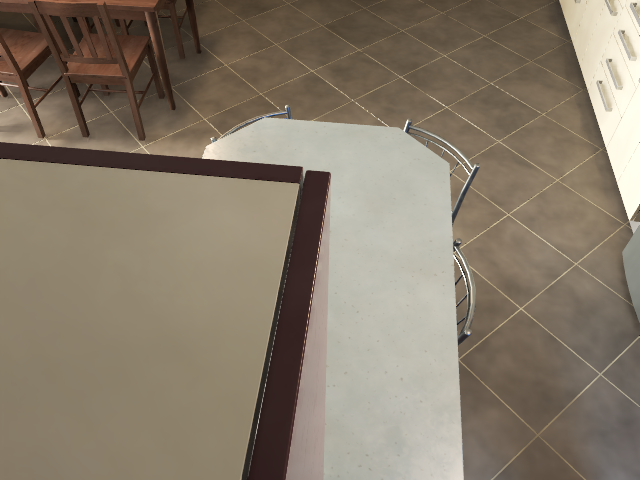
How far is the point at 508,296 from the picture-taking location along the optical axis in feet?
9.49

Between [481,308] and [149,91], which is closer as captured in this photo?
[481,308]

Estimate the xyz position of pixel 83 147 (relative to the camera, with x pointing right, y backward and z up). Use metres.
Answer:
(-1.502, -3.623, 0.587)

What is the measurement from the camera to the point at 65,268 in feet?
1.18

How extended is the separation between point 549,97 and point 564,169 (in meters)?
0.74

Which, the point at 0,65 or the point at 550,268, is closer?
the point at 550,268

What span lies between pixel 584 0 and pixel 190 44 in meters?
2.92

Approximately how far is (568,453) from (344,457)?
53.91 inches

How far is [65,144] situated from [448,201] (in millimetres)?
2654

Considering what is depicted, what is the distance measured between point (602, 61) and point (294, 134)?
2.45 m

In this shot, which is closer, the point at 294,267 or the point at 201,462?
the point at 201,462

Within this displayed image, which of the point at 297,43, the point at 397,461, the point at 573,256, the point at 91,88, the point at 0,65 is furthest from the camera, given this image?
the point at 297,43

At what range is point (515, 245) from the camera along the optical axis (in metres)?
3.11

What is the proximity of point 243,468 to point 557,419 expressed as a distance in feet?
8.31

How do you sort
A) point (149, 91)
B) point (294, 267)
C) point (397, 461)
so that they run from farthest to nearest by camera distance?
point (149, 91) > point (397, 461) > point (294, 267)

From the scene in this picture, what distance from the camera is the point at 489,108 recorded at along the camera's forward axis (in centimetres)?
390.0

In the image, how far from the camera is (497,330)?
2765 mm

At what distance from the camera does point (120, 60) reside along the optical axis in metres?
3.26

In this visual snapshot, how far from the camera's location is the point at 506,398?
2.54 metres

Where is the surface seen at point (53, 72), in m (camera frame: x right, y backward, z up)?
(-1.942, -4.157, 1.220)

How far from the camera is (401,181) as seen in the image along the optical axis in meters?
2.14

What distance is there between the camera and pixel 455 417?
1548mm

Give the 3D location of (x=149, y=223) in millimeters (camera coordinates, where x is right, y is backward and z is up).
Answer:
(-115, -383, 11)
